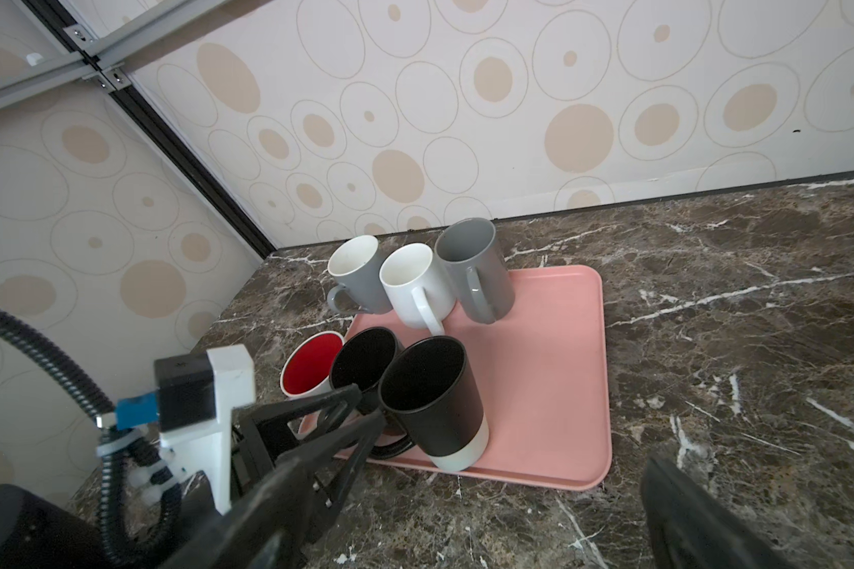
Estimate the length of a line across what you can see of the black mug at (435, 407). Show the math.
Real size ≈ 7.7 cm
Endpoints: (396, 420), (478, 393)
Size in the image = √((478 − 396)² + (420 − 393)²) = 86 px
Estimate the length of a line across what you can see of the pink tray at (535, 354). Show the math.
Real size ≈ 26.9 cm
Endpoints: (520, 269), (533, 485)
Size in the image = √((533 − 520)² + (485 − 269)²) = 216 px
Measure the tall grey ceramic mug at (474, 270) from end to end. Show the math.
Real size ≈ 13.1 cm
Endpoints: (459, 221), (490, 323)
Size in the image = √((490 − 459)² + (323 − 221)²) = 107 px
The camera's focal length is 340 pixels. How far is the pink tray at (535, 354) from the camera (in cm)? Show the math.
Distance from the camera = focal length × real size ÷ size in the image = 340 × 26.9 ÷ 216 = 42.3 cm
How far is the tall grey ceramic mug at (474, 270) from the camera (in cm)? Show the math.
Distance from the camera = focal length × real size ÷ size in the image = 340 × 13.1 ÷ 107 = 41.6 cm
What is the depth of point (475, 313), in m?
0.46
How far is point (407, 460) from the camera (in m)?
0.38
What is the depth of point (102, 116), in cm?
61.1
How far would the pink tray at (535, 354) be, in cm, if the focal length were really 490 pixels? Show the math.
Distance from the camera = focal length × real size ÷ size in the image = 490 × 26.9 ÷ 216 = 61.0 cm
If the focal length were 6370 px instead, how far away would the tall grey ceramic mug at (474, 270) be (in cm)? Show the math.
Distance from the camera = focal length × real size ÷ size in the image = 6370 × 13.1 ÷ 107 = 779.9 cm
